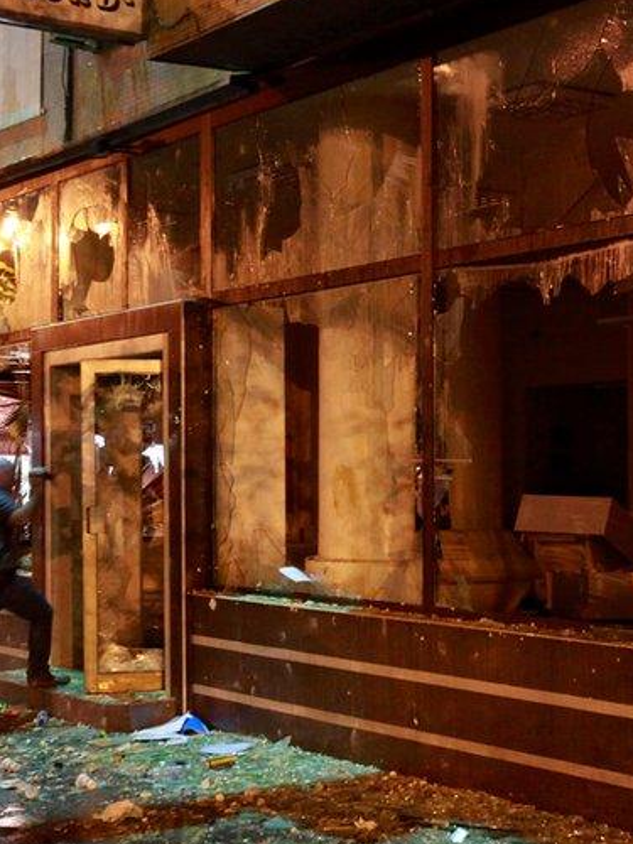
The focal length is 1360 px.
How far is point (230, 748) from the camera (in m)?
8.617
